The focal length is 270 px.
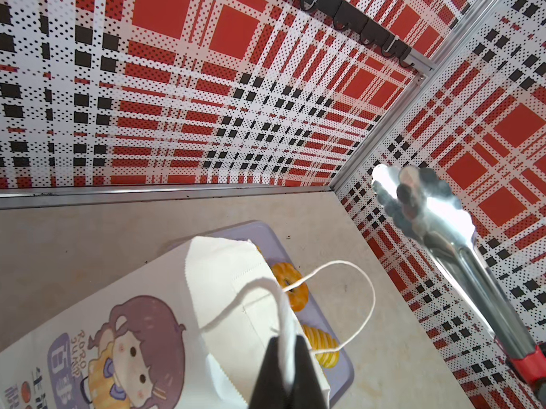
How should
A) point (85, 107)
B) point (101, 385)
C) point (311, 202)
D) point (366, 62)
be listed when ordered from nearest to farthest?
point (101, 385), point (85, 107), point (366, 62), point (311, 202)

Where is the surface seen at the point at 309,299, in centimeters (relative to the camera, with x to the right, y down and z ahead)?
(8.6, 20.1, 60.9)

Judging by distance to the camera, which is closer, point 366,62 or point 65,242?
point 65,242

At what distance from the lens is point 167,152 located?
0.60 metres

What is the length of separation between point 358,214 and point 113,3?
834mm

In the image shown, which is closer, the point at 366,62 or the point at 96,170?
the point at 96,170

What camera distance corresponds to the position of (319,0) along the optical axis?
0.41 m

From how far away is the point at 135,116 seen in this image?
500 millimetres

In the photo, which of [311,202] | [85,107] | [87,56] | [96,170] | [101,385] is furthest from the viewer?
[311,202]

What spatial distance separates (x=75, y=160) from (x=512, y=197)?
0.95 meters

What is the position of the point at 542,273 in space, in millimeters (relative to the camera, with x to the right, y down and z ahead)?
(614, 147, 579)

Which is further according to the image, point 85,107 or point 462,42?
point 462,42

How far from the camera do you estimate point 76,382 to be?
0.16 m

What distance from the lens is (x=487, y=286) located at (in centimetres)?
20.5

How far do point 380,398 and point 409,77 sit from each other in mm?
749

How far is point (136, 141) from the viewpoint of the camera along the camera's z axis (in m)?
0.54

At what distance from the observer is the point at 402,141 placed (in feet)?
2.66

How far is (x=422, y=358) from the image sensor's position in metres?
0.66

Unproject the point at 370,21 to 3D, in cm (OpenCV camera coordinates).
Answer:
(18.4, -32.1, 48.5)

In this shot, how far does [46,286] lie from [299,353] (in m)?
0.48

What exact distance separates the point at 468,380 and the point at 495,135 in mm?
614

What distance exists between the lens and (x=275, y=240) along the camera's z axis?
2.201ft

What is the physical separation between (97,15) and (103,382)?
0.41 m
